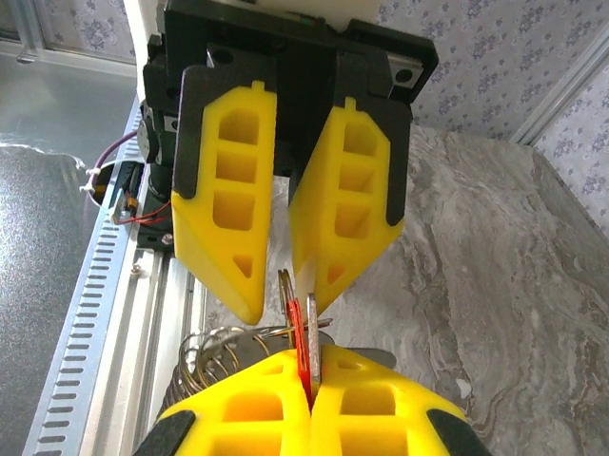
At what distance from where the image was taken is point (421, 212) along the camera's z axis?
596 millimetres

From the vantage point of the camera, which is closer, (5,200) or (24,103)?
(5,200)

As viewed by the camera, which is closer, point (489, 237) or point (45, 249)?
point (45, 249)

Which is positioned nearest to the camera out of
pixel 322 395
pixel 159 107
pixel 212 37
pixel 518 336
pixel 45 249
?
pixel 322 395

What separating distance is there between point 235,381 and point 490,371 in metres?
0.458

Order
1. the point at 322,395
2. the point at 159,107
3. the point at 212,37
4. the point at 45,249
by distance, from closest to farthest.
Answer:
the point at 322,395 < the point at 212,37 < the point at 159,107 < the point at 45,249

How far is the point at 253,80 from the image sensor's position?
10.9 centimetres

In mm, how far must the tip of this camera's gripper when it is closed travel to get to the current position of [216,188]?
52

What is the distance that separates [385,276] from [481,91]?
54.3 centimetres

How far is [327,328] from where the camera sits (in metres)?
0.423

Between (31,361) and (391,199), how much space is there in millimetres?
368

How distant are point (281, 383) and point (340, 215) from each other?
0.173 ft

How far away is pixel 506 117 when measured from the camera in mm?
857

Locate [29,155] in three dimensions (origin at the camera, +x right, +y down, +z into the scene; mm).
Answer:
(-350, -93, 464)

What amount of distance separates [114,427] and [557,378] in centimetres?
50.0

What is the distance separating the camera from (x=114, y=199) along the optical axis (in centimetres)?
46.0

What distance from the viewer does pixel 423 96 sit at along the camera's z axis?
2.584 feet

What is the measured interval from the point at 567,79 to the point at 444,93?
26.4cm

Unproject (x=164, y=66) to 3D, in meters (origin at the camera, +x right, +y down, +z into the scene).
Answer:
(-0.049, -0.057, 0.129)

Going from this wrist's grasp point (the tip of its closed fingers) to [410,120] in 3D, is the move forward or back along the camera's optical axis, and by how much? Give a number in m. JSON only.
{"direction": "forward", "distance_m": 0.026}

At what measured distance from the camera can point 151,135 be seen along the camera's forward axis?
0.375 meters

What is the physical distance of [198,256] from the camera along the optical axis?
0.328 feet

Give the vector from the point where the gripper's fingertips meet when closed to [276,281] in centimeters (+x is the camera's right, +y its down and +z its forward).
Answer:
(-3.6, 2.8, 35.1)

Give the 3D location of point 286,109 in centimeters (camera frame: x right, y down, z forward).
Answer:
(-0.7, -4.4, 13.7)

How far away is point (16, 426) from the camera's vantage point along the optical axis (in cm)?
29.7

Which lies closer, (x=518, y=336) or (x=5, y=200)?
(x=5, y=200)

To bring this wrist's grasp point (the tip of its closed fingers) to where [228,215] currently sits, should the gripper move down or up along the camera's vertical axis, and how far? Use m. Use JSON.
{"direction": "up", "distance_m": 0.039}
